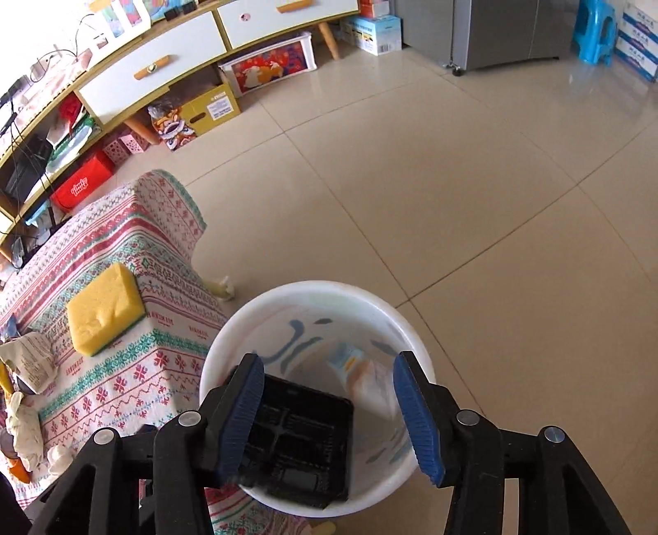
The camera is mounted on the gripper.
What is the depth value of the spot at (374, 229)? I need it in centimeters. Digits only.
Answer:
61.7
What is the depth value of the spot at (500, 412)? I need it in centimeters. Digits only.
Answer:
42.2
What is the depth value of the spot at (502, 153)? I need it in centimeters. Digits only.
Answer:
66.0
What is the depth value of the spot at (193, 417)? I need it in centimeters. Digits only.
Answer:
6.5
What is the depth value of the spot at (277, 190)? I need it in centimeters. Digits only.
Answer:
68.7
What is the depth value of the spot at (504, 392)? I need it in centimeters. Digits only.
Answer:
43.6
